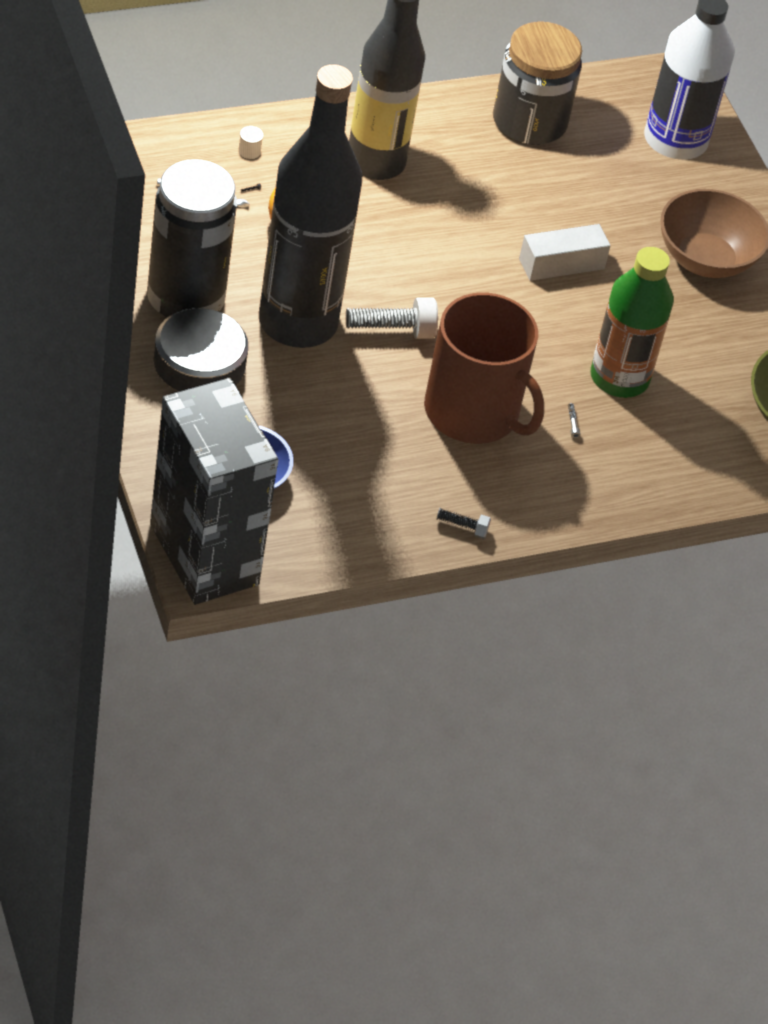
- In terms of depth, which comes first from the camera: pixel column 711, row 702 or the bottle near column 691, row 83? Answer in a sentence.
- Of pixel column 711, row 702 and the bottle near column 691, row 83, nearest the camera position is the bottle near column 691, row 83.
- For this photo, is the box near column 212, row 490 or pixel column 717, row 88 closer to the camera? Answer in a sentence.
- Of pixel column 717, row 88 and the box near column 212, row 490, the one nearer the lens is the box near column 212, row 490.
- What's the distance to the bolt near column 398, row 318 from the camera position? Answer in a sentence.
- The camera's distance to the bolt near column 398, row 318 comes out to 8.7 ft.
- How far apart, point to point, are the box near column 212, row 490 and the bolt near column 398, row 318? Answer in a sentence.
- The estimated distance from the bolt near column 398, row 318 to the box near column 212, row 490 is 1.3 ft.
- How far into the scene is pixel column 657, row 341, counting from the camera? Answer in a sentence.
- The camera sees pixel column 657, row 341 at a depth of 8.6 ft.
